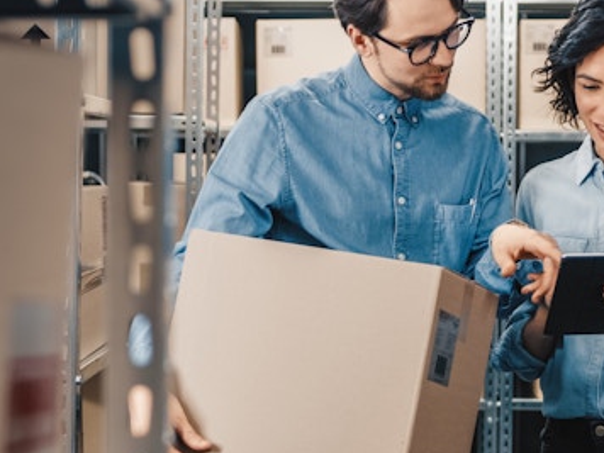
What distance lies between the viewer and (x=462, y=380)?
1448mm

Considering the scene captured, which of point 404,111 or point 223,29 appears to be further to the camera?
point 223,29

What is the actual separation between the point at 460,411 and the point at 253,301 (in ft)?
0.95

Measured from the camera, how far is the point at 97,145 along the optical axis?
4.25 m

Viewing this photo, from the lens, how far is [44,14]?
0.63 meters

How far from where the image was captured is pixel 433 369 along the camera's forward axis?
54.8 inches

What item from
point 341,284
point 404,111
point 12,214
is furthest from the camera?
point 404,111

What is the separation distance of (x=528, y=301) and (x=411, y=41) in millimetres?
530

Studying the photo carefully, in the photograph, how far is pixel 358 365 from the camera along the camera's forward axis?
1.39m

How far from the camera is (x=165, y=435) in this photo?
0.66 m

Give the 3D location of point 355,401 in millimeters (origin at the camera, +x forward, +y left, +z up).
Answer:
(1386, -63, -205)

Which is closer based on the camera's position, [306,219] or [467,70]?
[306,219]

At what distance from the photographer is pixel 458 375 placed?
1442mm

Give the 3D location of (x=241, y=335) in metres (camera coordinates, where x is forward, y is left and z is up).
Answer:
(1.43, 0.07, -0.13)

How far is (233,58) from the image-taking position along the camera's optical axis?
3.54 m

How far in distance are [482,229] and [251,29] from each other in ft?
8.86

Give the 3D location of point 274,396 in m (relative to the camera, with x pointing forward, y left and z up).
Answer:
(1.41, 0.03, -0.20)

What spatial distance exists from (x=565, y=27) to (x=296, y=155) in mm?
650

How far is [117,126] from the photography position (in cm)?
65

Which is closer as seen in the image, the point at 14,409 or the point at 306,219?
the point at 14,409

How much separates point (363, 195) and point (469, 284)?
0.75 feet

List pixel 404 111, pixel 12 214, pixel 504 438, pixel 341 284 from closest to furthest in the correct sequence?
pixel 12 214 → pixel 341 284 → pixel 404 111 → pixel 504 438

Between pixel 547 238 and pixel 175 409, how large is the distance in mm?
608
